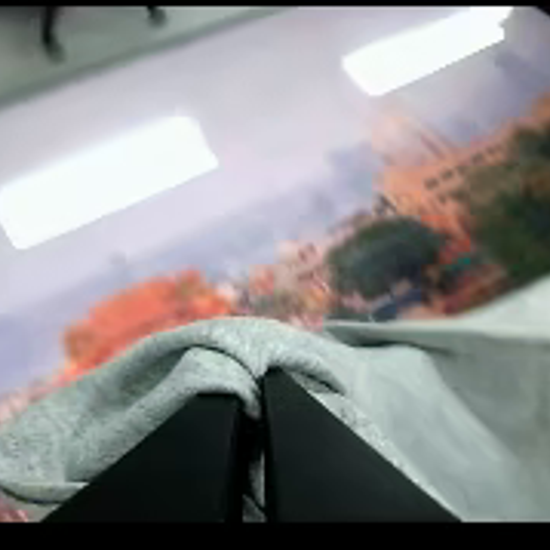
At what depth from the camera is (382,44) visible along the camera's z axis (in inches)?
45.78

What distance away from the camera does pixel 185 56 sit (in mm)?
1118

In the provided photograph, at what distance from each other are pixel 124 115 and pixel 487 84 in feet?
1.766

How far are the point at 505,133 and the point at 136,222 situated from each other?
53.1cm

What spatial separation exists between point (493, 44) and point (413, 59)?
140 mm

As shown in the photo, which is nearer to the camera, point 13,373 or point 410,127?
point 13,373

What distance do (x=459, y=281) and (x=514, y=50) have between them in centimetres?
48.9

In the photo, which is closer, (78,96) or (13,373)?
(13,373)

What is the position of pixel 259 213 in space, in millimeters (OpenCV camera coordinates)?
(-19, -77, 928)

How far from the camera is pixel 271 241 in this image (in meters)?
0.899

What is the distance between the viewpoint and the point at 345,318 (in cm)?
83.6

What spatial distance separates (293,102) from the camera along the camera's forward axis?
1.064 meters

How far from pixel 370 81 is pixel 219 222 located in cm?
36.1

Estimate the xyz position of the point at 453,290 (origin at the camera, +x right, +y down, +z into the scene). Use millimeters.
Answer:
(208, 18, 872)

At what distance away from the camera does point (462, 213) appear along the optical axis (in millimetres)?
948

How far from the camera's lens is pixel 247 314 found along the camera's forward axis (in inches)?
32.62

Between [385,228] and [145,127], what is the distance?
1.182 feet

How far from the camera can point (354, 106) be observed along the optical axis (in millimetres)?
1067

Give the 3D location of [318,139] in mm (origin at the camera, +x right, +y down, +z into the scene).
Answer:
(59, -186, 1018)

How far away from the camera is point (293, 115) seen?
3.437ft

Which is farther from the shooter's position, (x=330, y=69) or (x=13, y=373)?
(x=330, y=69)
